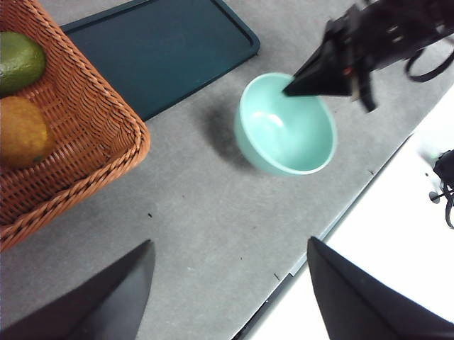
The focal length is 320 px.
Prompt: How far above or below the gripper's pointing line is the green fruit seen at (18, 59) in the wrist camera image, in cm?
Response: up 6.2cm

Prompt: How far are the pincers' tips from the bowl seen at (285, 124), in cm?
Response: 32.8cm

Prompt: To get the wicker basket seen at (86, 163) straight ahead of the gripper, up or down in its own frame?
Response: down

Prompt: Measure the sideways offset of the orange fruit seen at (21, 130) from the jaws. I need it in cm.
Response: left 19.3cm

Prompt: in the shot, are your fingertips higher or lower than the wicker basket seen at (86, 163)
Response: lower

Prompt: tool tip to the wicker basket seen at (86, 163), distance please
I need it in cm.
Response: 27.8cm

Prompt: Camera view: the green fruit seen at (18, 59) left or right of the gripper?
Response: left

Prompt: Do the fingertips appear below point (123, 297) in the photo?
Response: no

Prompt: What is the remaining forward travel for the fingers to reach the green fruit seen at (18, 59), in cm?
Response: 23.2cm

